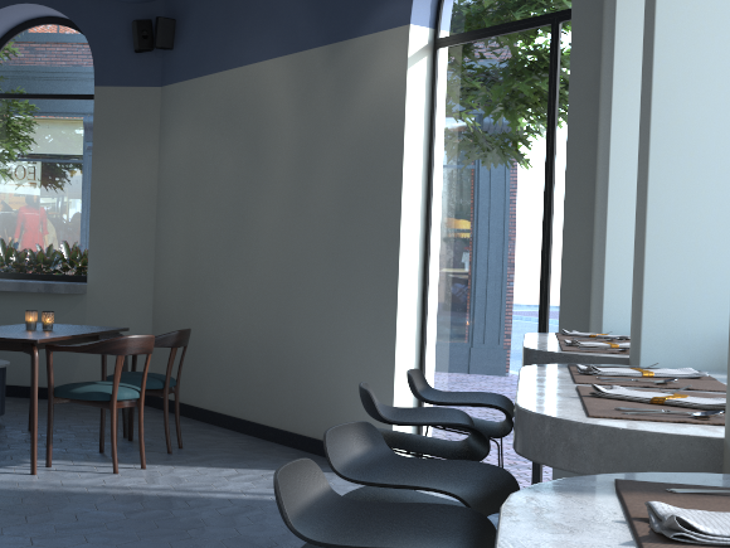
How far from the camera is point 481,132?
642 centimetres

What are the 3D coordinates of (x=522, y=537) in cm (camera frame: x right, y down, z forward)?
(13, 22, 94)

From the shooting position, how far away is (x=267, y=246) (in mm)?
7858

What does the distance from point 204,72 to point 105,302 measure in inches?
85.2

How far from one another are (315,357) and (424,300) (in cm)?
98

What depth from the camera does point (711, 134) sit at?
113 inches

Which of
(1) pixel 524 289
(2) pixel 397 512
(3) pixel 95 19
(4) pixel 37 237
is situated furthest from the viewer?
(4) pixel 37 237

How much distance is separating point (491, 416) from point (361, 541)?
4.38 m

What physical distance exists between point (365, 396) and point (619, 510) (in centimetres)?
242

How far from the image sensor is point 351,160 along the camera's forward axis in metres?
7.07

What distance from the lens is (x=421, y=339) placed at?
6765 mm

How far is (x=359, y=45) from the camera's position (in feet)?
23.1

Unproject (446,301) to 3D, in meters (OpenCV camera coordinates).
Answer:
(0.48, 0.16, 6.62)

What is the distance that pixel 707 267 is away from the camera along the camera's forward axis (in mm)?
2881

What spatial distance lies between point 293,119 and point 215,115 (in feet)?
3.68

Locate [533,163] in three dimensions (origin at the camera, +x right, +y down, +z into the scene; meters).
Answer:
(0.91, -0.60, 6.08)

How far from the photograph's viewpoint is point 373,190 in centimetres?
688

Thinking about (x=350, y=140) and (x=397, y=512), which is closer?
(x=397, y=512)

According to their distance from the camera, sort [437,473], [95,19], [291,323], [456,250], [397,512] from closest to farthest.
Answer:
1. [397,512]
2. [437,473]
3. [456,250]
4. [291,323]
5. [95,19]

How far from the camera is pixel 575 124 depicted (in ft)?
18.2

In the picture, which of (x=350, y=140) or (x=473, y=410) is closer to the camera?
(x=473, y=410)

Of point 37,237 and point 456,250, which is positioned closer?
point 456,250

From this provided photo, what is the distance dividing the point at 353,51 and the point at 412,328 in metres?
1.81
